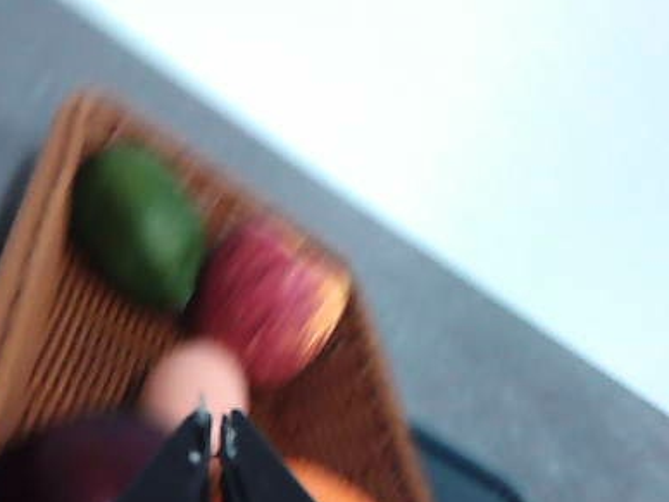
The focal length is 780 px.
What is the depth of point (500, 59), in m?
0.734
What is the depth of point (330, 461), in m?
0.352
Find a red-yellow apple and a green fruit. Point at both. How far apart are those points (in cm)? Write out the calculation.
Red-yellow apple: pixel (269, 306), depth ≈ 35.7 cm
Green fruit: pixel (140, 228), depth ≈ 35.7 cm
Difference across the image ≈ 6.9 cm
Depth difference = 35.7 - 35.7 = 0.0 cm
Straight-line distance = √(difference across the image² + depth difference²) = √(6.9² + 0.0²) = 6.9 cm
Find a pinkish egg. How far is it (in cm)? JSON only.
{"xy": [195, 380], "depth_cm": 30.3}
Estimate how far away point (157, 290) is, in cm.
36.3
